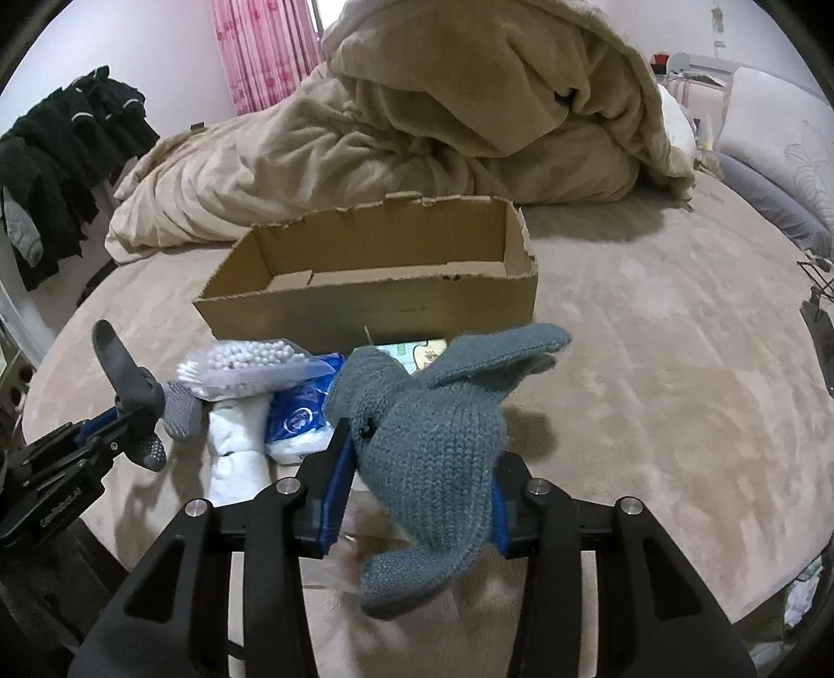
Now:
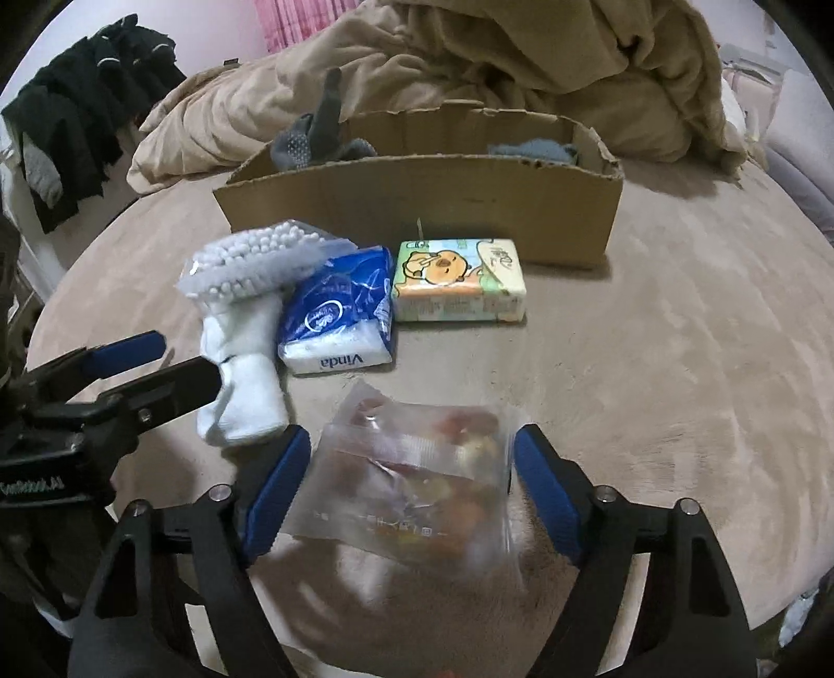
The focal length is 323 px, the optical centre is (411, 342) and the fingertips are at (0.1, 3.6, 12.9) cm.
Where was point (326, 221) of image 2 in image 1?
[293, 332]
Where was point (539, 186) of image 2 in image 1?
[461, 294]
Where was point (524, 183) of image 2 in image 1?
[447, 293]
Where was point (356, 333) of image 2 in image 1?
[323, 434]
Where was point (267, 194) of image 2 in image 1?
[238, 308]
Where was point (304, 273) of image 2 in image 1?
[289, 384]
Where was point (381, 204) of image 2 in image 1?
[333, 318]
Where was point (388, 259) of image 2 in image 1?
[343, 366]
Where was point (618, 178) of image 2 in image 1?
[532, 274]
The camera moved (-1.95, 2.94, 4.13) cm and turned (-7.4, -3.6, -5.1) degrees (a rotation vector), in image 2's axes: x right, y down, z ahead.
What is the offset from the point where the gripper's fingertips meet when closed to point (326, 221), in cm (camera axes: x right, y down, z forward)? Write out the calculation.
In image 1: (293, 332)
Lens distortion: too large to triangulate
Depth ≈ 18.1 cm
Right of the camera ≈ -5.2 cm
Down from the camera ≈ -7.3 cm
From the fingertips = (right, down, depth) − fingertips = (-5.2, -7.3, 18.1) − (0.1, 3.6, 12.9) = (-5.3, -10.9, 5.2) cm
Between the fingers? no
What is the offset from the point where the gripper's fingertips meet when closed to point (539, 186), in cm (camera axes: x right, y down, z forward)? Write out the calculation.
In image 1: (461, 294)
Lens distortion: too large to triangulate
Depth ≈ 13.8 cm
Right of the camera ≈ 6.4 cm
Down from the camera ≈ -7.7 cm
From the fingertips = (right, down, depth) − fingertips = (6.4, -7.7, 13.8) − (0.1, 3.6, 12.9) = (6.3, -11.3, 0.9) cm
Between the fingers? no
